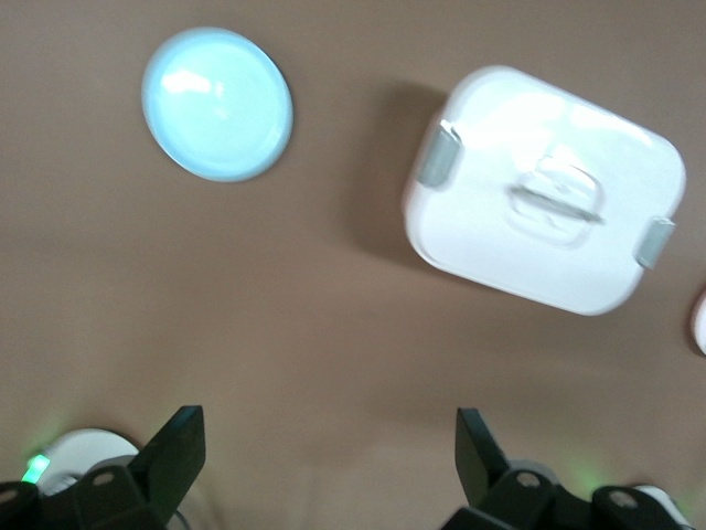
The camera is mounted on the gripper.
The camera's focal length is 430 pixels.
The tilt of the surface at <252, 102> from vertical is 88°.
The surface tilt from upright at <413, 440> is 90°.
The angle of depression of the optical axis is 73°.
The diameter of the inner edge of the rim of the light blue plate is 7 inches.
